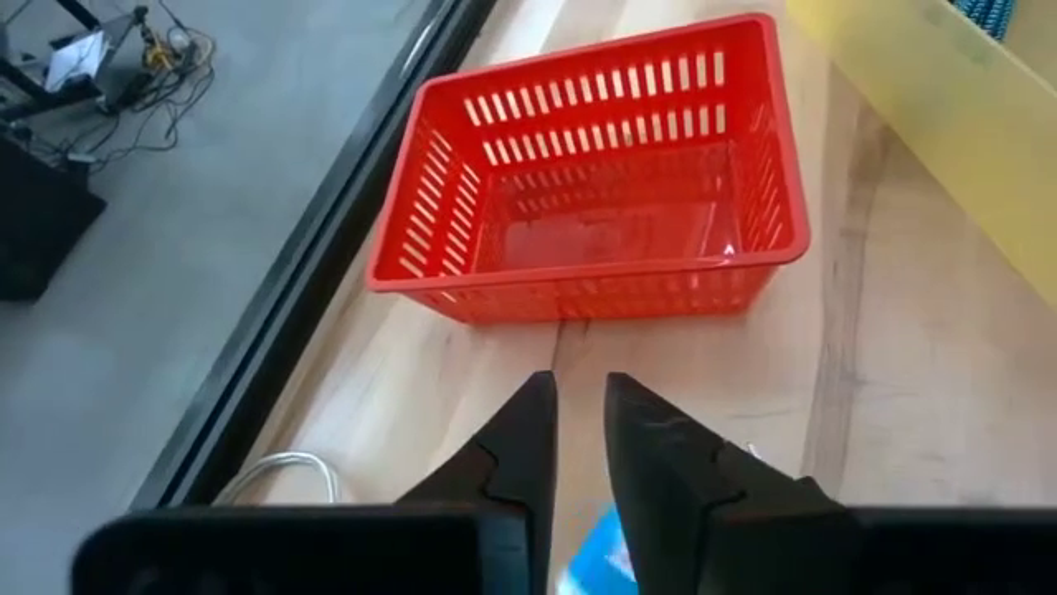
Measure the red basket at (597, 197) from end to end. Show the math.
Real size ≈ 15.4 cm
Opposite edges: (382, 223), (794, 154)
Apparent size = √((794 − 382)² + (223 − 154)²) = 418 px
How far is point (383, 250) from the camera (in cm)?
21.2
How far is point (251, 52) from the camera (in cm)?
226.2
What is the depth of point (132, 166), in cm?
213.3
